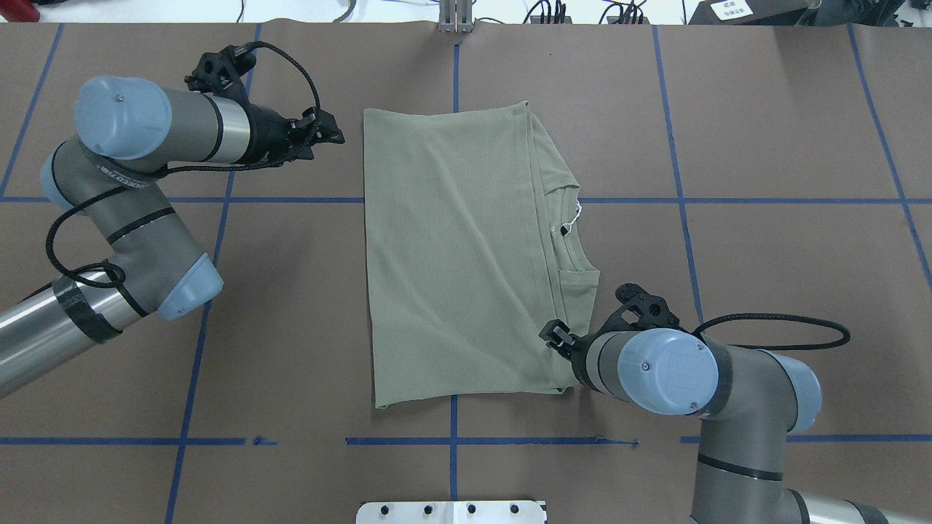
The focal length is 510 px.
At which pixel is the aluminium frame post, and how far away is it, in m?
(454, 16), 0.991 m
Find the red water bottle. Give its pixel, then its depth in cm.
(13, 11), 112.1 cm
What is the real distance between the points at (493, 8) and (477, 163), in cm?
50.4
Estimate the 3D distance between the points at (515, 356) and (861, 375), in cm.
54.3
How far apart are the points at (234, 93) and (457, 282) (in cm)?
41.7
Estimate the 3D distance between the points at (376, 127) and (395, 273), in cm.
28.5
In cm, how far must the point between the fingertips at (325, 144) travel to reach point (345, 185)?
14.0
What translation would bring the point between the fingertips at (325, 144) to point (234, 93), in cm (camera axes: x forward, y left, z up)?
-14.7, 7.1, 2.9
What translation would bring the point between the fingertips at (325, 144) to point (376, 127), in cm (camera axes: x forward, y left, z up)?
16.0, -4.8, 6.8
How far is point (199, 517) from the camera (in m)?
0.71
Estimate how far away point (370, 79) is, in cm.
98.8
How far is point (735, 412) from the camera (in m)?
0.48
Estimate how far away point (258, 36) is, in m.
1.02
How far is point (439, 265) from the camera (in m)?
0.84
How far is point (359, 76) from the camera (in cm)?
98.7
